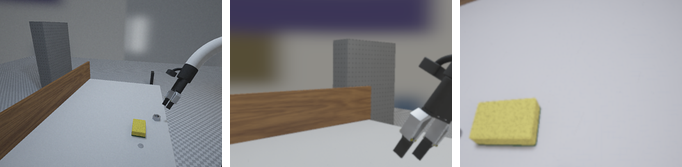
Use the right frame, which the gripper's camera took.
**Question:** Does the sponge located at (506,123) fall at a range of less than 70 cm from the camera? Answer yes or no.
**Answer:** Yes

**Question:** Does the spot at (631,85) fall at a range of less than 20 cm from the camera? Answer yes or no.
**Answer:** No

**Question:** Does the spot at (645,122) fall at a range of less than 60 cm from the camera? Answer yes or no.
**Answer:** Yes

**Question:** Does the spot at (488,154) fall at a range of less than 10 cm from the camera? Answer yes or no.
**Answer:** No

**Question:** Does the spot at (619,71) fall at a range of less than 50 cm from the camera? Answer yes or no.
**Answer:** Yes

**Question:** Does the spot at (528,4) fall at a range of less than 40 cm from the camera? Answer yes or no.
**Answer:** No

